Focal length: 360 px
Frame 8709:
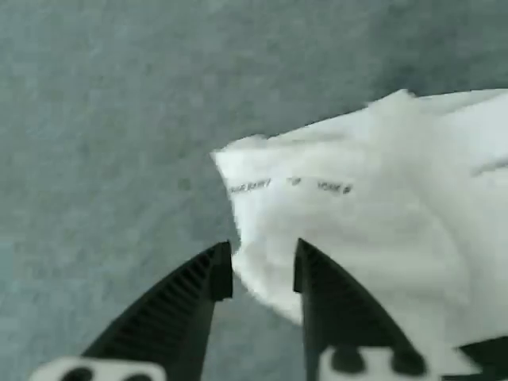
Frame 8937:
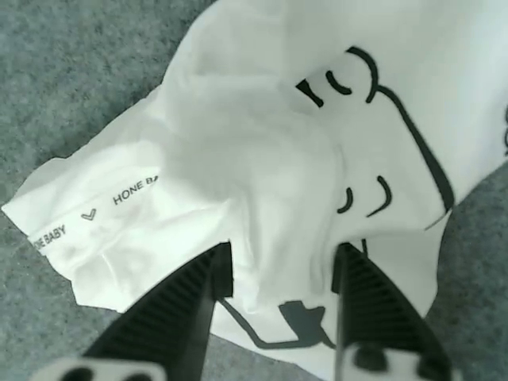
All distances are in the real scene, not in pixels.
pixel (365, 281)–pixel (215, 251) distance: 2in.
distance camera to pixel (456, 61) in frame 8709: 8in.
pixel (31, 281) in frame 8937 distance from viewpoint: 8in.
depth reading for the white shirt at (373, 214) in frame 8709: 7in.
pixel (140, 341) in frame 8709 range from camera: 3in.
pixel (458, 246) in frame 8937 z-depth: 7in.
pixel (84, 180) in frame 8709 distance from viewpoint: 10in.
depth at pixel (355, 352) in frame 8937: 3in.
